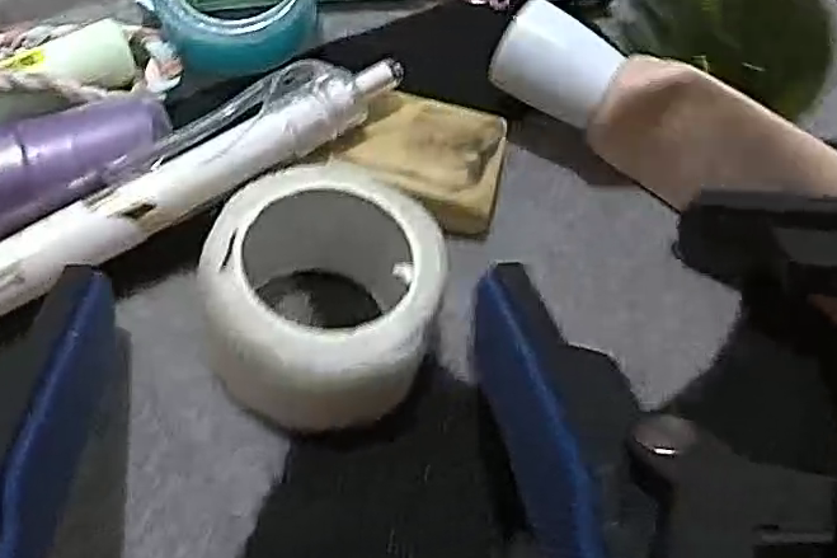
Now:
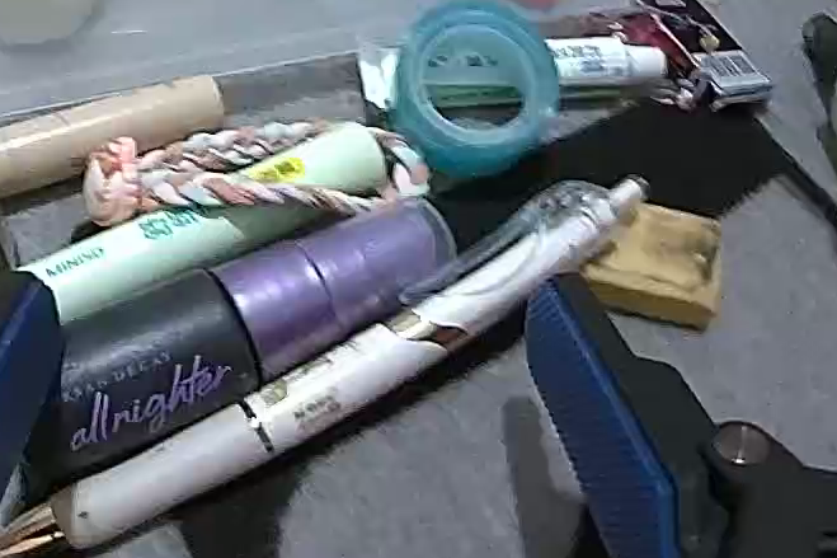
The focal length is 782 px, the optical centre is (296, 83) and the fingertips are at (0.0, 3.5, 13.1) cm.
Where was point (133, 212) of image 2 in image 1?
out of view
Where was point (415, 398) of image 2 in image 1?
[133, 286]
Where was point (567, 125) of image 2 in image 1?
[355, 25]
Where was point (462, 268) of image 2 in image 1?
[172, 150]
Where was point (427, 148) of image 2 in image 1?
[182, 43]
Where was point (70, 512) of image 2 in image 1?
out of view
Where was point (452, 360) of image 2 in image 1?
[158, 243]
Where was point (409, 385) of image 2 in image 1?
[109, 267]
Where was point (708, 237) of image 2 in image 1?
[487, 134]
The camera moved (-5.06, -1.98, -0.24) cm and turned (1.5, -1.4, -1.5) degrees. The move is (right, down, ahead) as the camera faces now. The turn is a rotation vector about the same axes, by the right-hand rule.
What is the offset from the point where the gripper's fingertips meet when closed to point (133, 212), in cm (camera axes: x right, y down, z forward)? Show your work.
Match in image 1: out of view, so can't triangulate
Depth by eye ~ 15.3 cm
Right of the camera = (x - centre x) * depth / focal length = (133 - 296) * 15.3 / 782 = -3.2 cm
Down from the camera = (y - centre y) * depth / focal length = (212 - 83) * 15.3 / 782 = 2.5 cm
Offset = (right, down, depth) - fingertips = (-3.2, 2.5, 15.3) - (0.0, 3.5, 13.1) = (-3.2, -1.0, 2.2) cm
Between the fingers? no
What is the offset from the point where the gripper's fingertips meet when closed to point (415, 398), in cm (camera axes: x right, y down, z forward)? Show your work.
Match in image 1: (133, 286)
Lens distortion: noticeable, but triangulation still works here
Without the rotation = (133, 286) rotated by (-1.5, 1.4, 1.5) degrees = (146, 303)
Shift in x = 146 - 415 = -269 px
Pixels from centre = 146 - 296 = -150 px
Depth = (focal length * move right - pixels from centre * move ahead) / shift = (782 * (-5.06) - (-150) * (-0.24)) / (-269) = (-3956.92 - 36) / (-269) = -3992.92 / (-269) = 14.8 cm
Right of the camera ~ 2.4 cm
Down from the camera ~ 6.4 cm
Offset = (right, down, depth) - fingertips = (2.4, 6.4, 14.8) - (0.0, 3.5, 13.1) = (2.4, 2.9, 1.7) cm
Between the fingers? no
